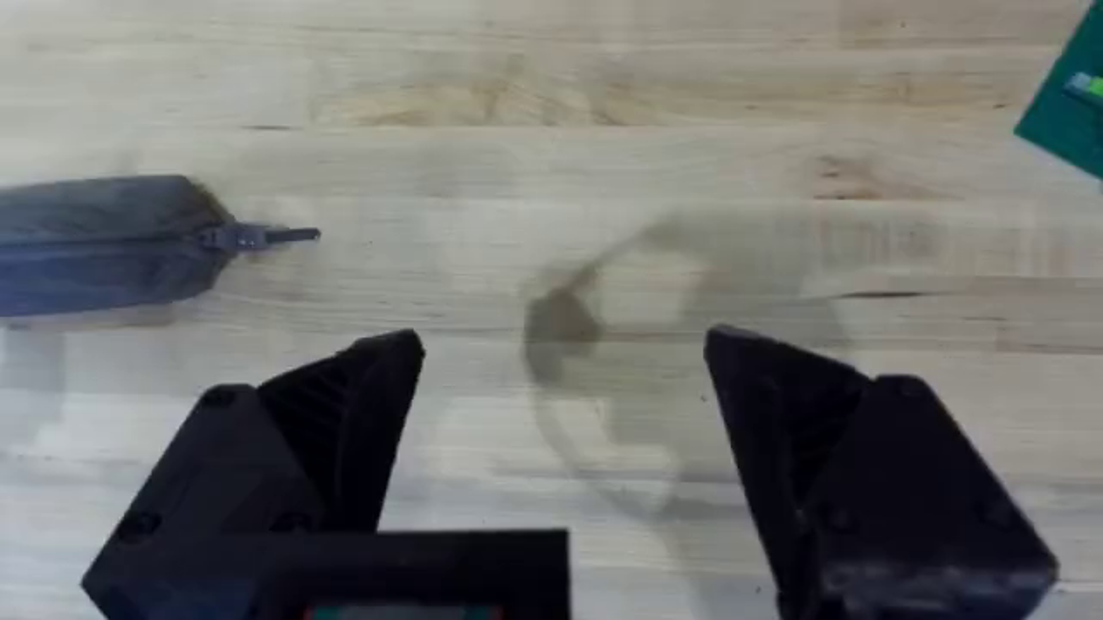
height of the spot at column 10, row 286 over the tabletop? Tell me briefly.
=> Relative to the tabletop, the height of the spot at column 10, row 286 is 0.061 meters.
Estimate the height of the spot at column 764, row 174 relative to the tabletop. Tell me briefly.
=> Measured up from the tabletop, the spot at column 764, row 174 is at 0.000 meters.
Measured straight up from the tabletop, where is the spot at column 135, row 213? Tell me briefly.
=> Measured up from the tabletop, the spot at column 135, row 213 is at 0.056 meters.
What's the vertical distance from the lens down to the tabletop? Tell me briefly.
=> The camera is 0.401 meters above the tabletop.
